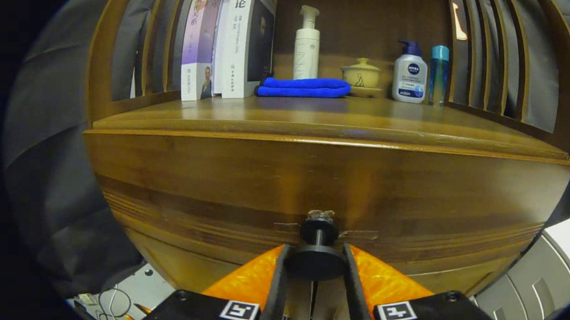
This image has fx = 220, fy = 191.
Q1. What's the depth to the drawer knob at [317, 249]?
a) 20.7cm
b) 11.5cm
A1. b)

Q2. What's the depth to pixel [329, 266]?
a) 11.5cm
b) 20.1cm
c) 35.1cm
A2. a)

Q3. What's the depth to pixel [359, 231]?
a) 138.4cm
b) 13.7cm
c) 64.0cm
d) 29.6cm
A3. b)

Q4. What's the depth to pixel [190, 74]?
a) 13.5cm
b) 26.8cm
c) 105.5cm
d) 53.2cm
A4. b)

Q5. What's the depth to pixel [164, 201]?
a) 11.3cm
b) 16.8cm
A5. b)

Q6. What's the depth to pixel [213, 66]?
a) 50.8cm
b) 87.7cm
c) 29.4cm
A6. c)

